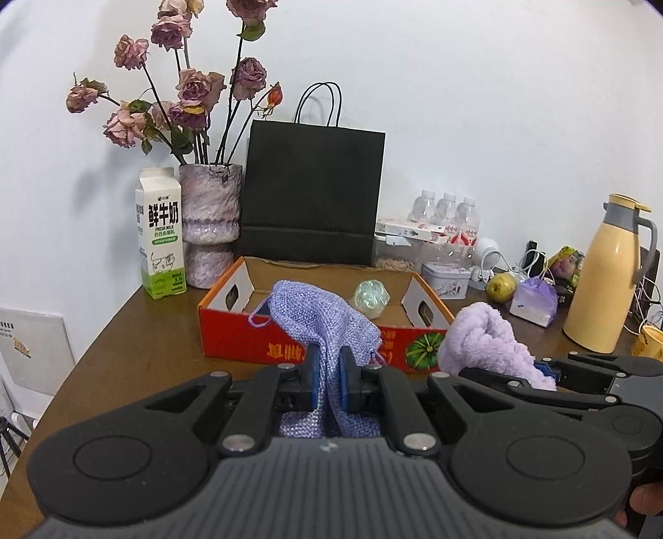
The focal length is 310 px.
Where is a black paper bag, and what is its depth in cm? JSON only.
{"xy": [313, 195], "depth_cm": 56.2}
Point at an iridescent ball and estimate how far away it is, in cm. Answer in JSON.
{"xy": [371, 295], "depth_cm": 50.5}
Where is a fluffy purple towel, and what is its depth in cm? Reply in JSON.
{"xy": [483, 346], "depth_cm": 18.2}
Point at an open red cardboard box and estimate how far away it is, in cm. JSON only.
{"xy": [249, 340], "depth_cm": 36.2}
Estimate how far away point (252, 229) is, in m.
0.562
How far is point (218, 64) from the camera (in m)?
0.531
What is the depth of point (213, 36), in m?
0.501
